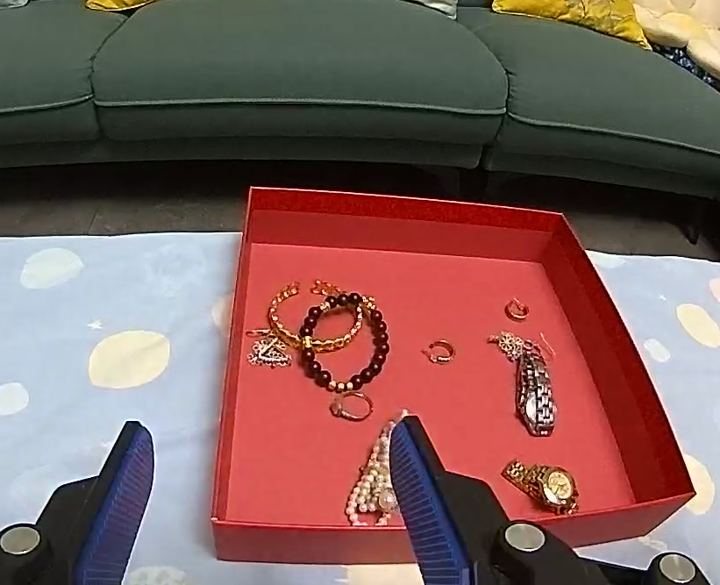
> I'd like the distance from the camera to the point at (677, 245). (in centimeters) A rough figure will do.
125 centimeters
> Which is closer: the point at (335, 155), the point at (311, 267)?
the point at (311, 267)
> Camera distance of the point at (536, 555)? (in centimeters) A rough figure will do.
7 centimeters
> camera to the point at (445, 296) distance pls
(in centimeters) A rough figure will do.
38 centimeters
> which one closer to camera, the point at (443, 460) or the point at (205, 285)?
the point at (443, 460)
